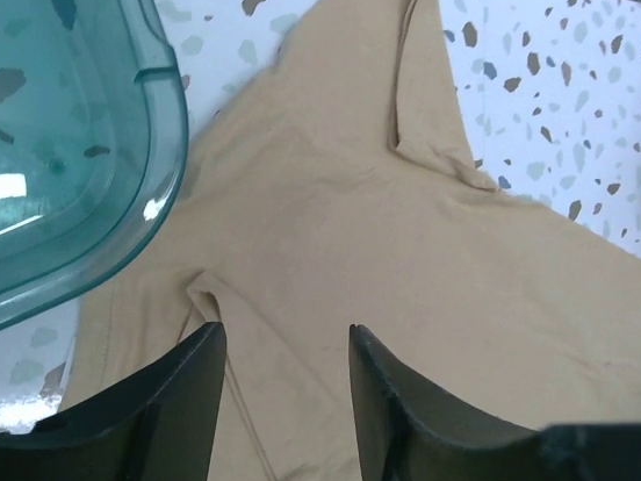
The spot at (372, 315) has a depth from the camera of 0.337 metres.
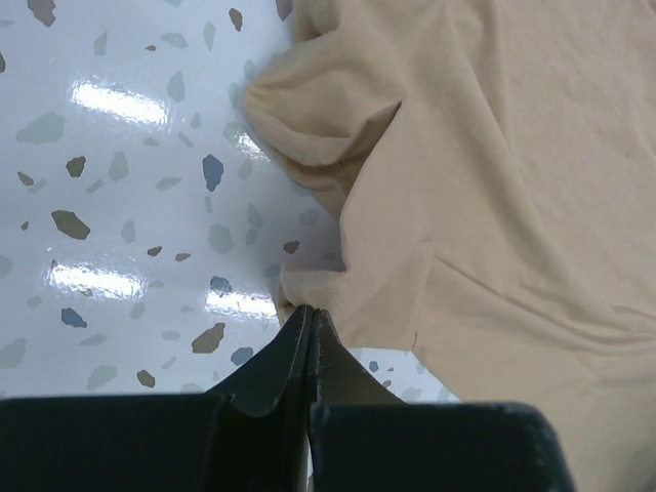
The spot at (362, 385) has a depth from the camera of 0.079 metres.
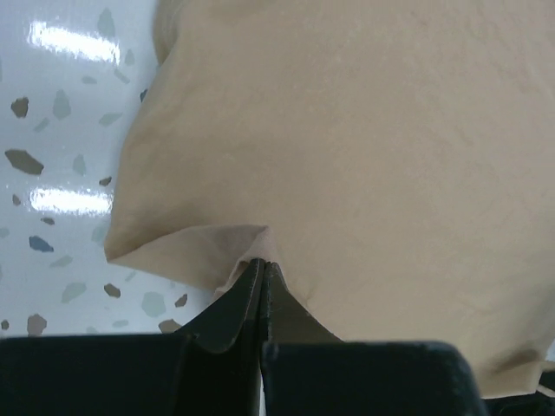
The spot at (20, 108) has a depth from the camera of 0.201 metres.
